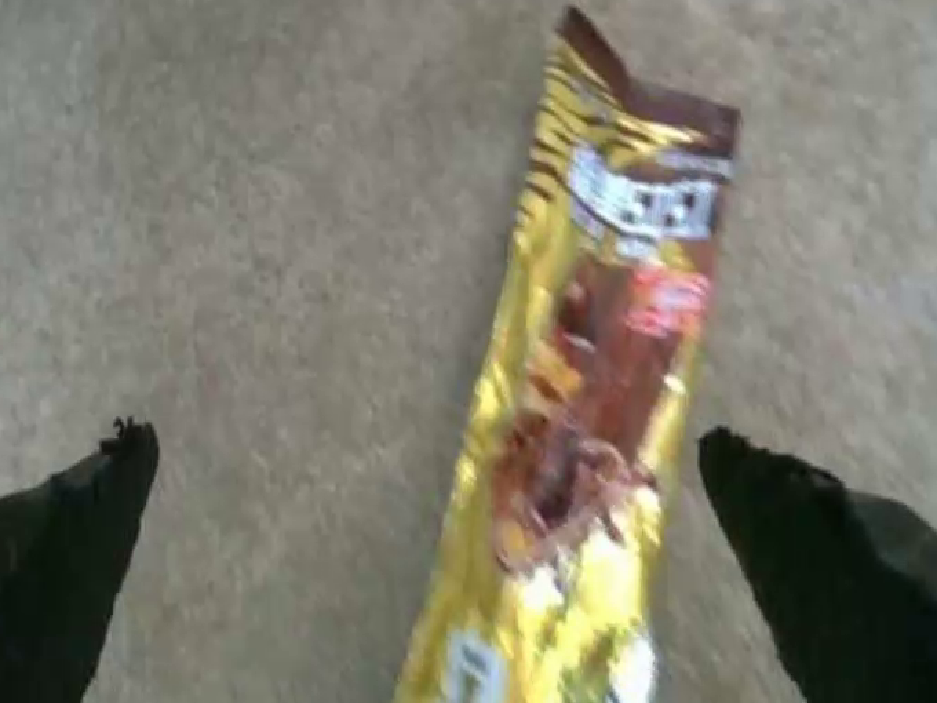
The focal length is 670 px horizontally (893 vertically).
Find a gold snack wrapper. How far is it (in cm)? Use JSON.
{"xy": [527, 678], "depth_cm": 17.8}
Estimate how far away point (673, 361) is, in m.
0.207
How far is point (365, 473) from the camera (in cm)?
20.7
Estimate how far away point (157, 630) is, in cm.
19.5
